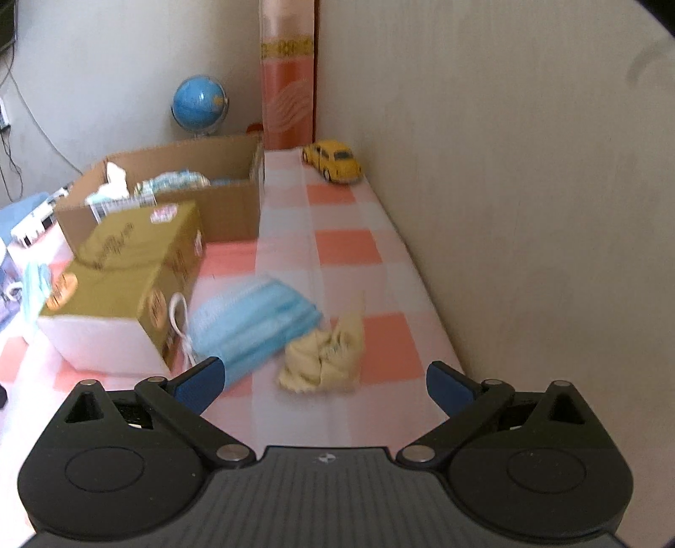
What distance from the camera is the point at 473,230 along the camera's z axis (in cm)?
19.0

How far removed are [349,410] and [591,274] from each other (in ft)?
0.484

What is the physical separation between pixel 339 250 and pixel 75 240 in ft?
0.934

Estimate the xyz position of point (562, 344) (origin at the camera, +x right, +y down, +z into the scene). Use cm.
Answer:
(11.3, 2.6, 11.8)

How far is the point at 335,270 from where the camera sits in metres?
0.264

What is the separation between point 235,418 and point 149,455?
130mm

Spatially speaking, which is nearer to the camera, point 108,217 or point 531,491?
point 531,491

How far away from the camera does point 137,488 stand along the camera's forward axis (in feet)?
0.125

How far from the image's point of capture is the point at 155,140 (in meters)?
1.081

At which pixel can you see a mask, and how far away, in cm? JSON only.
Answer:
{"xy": [254, 325], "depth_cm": 18.8}

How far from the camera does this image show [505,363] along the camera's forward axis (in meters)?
0.162

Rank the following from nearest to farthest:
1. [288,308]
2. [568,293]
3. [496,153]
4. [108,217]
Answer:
[568,293] → [496,153] → [288,308] → [108,217]

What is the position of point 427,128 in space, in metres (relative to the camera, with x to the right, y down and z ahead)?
(0.084, -0.134, 0.227)

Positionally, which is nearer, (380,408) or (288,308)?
(380,408)

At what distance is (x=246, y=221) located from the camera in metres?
0.277

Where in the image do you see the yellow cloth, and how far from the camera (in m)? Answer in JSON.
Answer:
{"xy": [325, 358], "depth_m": 0.173}

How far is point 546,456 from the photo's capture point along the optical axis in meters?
0.045

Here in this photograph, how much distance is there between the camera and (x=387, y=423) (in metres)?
0.169

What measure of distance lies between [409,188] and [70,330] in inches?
11.77
